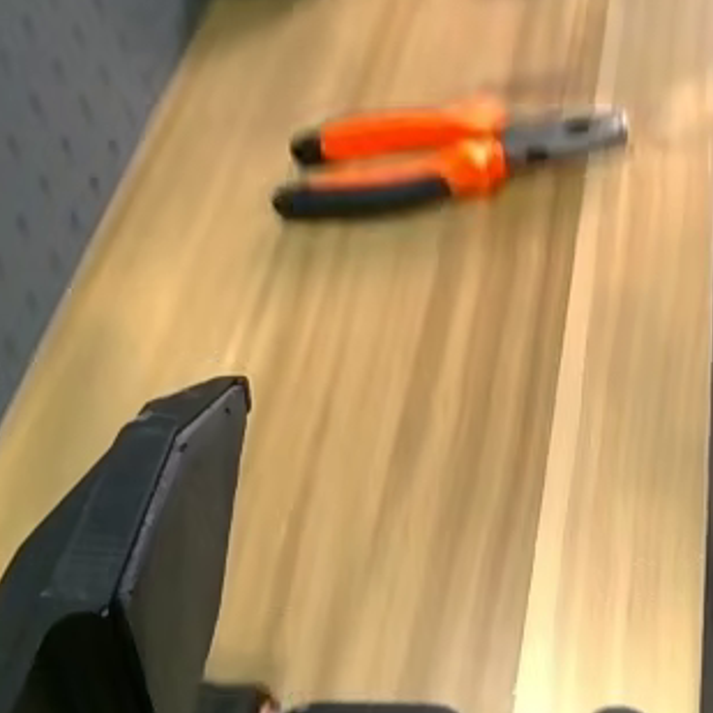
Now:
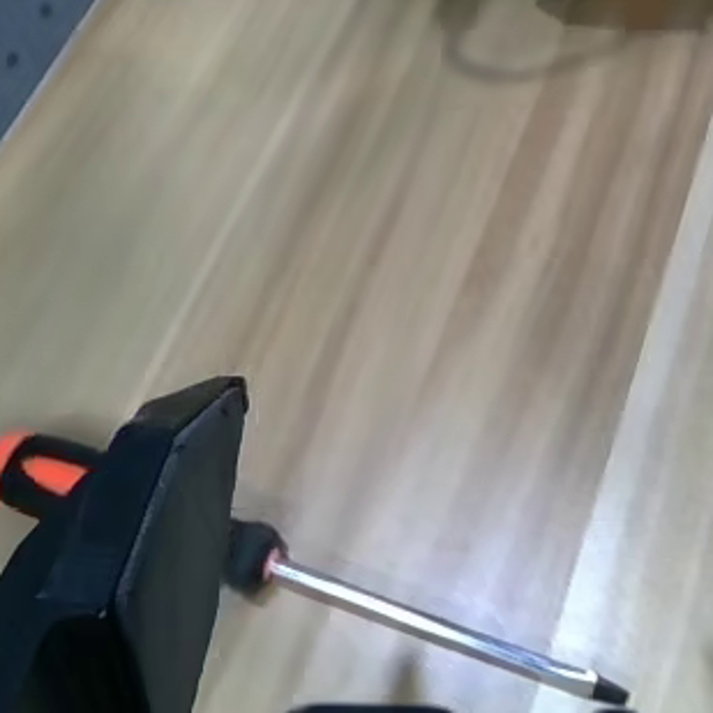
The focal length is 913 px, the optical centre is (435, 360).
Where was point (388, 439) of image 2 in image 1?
[350, 593]
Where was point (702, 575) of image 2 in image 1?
[624, 653]
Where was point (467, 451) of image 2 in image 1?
[416, 589]
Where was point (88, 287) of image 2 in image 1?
hidden
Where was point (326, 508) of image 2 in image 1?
[307, 662]
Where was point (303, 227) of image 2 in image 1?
[258, 432]
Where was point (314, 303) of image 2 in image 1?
[276, 492]
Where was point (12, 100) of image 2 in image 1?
[12, 378]
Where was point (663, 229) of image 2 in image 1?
[547, 373]
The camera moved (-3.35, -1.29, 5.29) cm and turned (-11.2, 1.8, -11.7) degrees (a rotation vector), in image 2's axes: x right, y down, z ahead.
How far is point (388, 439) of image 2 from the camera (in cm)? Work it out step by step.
Match in image 1: (350, 593)
Lens distortion: small
Without the rotation = (350, 593) rotated by (11.2, -1.8, 11.7) degrees = (297, 387)
Disparity in x = 297 - 388 = -91 px
Pixels from centre = 297 - 435 = -138 px
Depth = (focal length · move right - pixels from centre · move ahead) / disparity = (913 · (-3.35) - (-138) · 5.29) / (-91) = (-3058.55 - (-730.02)) / (-91) = -2328.53 / (-91) = 25.6 cm
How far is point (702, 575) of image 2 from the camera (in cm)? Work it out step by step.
Match in image 1: (624, 653)
Lens distortion: small
Without the rotation = (624, 653) rotated by (11.2, -1.8, 11.7) degrees = (544, 493)
Disparity in x = 544 - 702 = -158 px
Pixels from centre = 544 - 435 = 109 px
Depth = (focal length · move right - pixels from centre · move ahead) / disparity = (913 · (-3.35) - 109 · 5.29) / (-158) = (-3058.55 - 576.61) / (-158) = -3635.16 / (-158) = 23.0 cm
